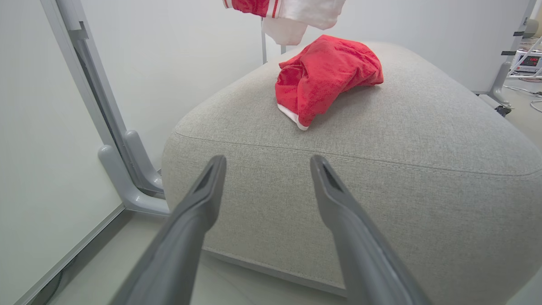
Query: How far away from the viewer does the point at (x=96, y=289) sit?
Result: About 47 cm.
Query: Calculate the distance from the point at (x=31, y=63) to the point at (x=118, y=265).
Result: Roughly 45 cm in a straight line.
Query: depth from camera for the point at (x=118, y=265)
Result: Roughly 52 cm.
Query: Which of the point at (x=31, y=63) and the point at (x=417, y=150) is at the greater distance from the camera?
Result: The more distant is the point at (x=31, y=63).
Query: Let me check the distance from the point at (x=483, y=154) to the point at (x=55, y=303).
Result: The distance is about 79 cm.
